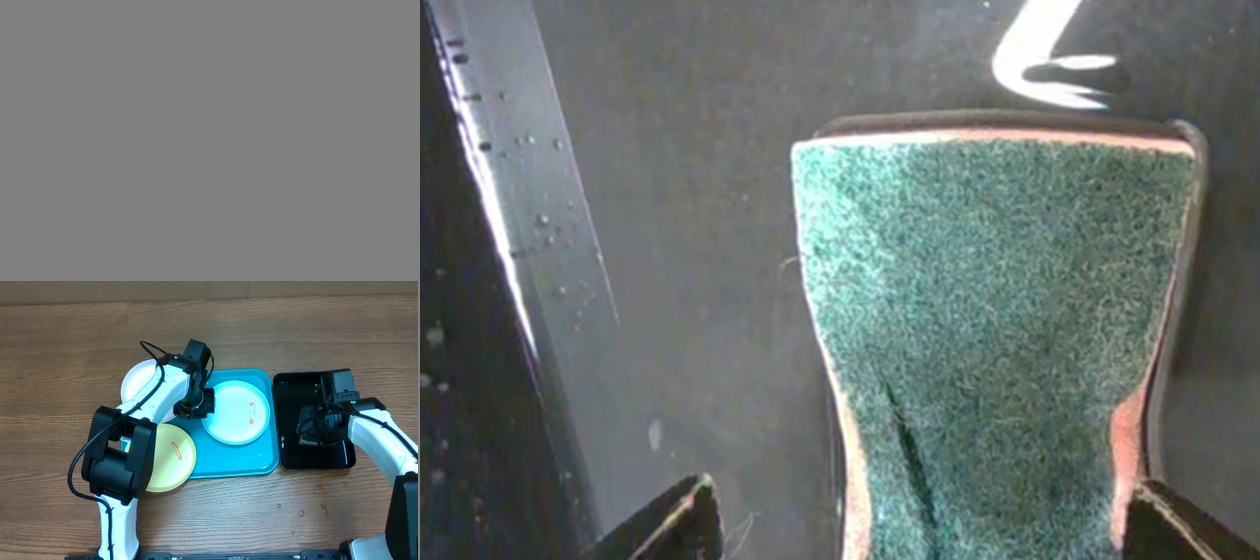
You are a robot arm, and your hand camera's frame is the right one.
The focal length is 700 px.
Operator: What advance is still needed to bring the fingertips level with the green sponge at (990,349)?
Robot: 11 millimetres
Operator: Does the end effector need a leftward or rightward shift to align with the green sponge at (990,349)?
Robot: right
